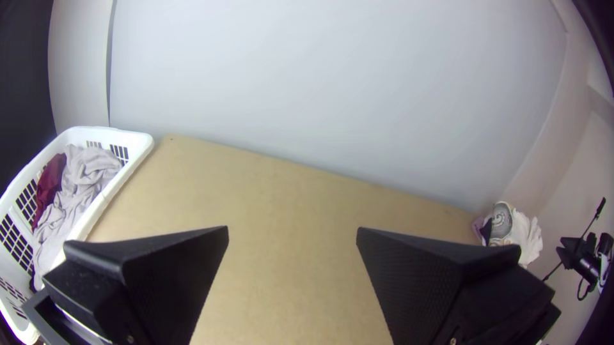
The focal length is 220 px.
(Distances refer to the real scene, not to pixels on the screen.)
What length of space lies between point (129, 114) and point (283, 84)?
57.6 cm

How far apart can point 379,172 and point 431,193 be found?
0.29 metres

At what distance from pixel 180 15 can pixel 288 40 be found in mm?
333

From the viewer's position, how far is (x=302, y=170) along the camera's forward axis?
0.57 metres

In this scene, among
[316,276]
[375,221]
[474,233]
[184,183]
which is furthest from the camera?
[474,233]

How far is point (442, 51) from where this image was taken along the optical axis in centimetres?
46.1

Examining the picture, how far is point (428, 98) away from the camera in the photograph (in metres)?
0.56

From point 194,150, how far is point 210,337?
0.42 metres

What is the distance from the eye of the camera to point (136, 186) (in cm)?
36.1

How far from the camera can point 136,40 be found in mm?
476

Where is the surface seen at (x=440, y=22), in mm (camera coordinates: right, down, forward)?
(433, -449, 406)

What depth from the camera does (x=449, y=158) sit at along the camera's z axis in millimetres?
674

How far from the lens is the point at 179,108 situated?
24.34 inches

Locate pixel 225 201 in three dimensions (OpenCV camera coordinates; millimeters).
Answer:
(-127, 48, 412)

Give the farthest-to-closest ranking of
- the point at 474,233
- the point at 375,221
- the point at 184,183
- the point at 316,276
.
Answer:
the point at 474,233 > the point at 375,221 > the point at 184,183 > the point at 316,276

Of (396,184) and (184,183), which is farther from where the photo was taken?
(396,184)

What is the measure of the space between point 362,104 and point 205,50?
0.48 m

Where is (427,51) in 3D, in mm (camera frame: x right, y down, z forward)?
(393, -362, 471)

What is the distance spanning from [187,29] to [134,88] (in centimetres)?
28.7

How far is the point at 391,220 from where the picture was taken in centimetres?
51.4

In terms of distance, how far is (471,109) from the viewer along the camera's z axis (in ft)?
1.81

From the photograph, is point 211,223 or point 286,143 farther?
point 286,143

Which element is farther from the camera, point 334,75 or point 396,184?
point 396,184
